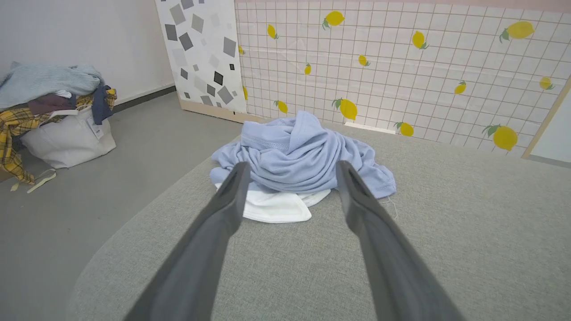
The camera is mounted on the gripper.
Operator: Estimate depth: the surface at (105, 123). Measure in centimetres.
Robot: 106.3 centimetres
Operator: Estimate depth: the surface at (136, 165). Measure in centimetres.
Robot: 100.6 centimetres
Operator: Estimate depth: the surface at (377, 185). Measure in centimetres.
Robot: 29.7 centimetres
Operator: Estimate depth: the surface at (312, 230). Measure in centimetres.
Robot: 26.0 centimetres
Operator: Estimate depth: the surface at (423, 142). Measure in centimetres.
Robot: 43.9 centimetres
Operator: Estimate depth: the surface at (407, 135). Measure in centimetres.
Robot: 93.5 centimetres
